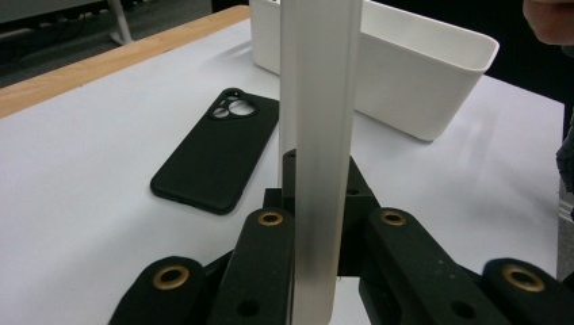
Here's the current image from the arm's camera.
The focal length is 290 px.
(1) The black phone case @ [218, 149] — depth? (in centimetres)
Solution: 28.0
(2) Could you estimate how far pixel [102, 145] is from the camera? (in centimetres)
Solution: 28.4
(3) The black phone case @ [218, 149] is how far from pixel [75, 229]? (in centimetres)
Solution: 12.9
